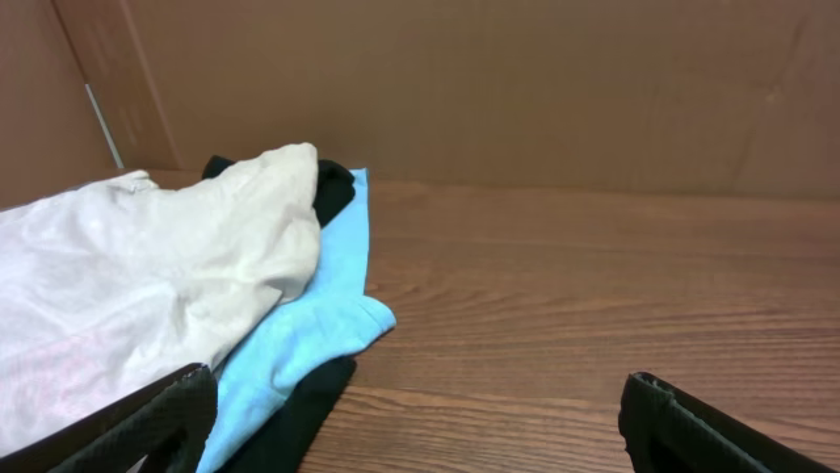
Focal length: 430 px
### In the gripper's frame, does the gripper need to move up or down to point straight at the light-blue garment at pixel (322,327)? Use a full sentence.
For pointing at the light-blue garment at pixel (322,327), the required vertical shift in gripper coordinates is down.

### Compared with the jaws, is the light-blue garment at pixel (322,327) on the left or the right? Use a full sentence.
In this image, the light-blue garment at pixel (322,327) sits on the gripper's left.

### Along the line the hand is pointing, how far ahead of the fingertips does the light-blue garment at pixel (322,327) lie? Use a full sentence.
The axial distance from the jaws to the light-blue garment at pixel (322,327) is 190mm.

